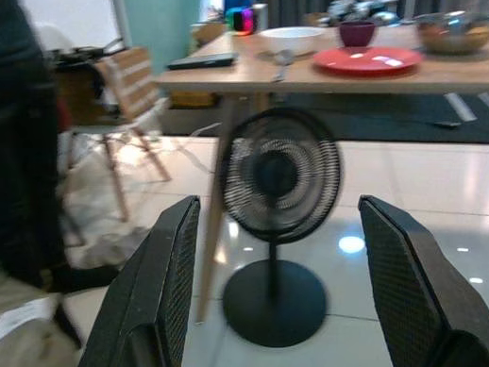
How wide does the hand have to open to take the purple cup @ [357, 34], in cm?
7.5
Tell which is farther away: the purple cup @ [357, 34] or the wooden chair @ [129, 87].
wooden chair
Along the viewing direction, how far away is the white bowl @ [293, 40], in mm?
834
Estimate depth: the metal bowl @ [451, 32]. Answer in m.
0.777
